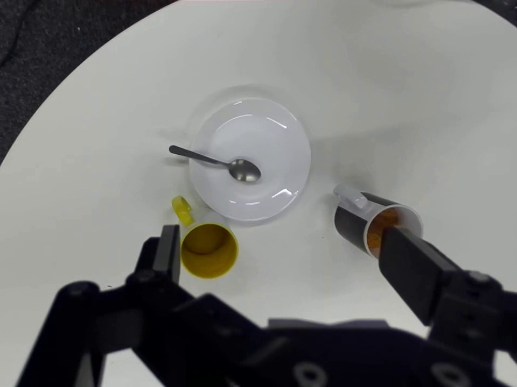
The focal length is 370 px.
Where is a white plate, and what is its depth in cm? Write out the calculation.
Position in the image: (280, 139)
Edge pixels: (200, 198), (300, 123)
Size in pixels = √((300 - 200)² + (198 - 123)²) = 125 px
Real size ≈ 19.1 cm
Distance from the camera = focal length · real size / size in pixels = 370 · 19.1 / 125 = 56.5 cm
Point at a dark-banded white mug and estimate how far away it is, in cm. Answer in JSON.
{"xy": [351, 223], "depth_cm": 55.5}
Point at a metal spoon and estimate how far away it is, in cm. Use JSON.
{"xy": [245, 170], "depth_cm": 57.6}
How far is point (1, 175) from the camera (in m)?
0.55
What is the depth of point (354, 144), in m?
0.59
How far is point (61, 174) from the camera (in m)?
0.56
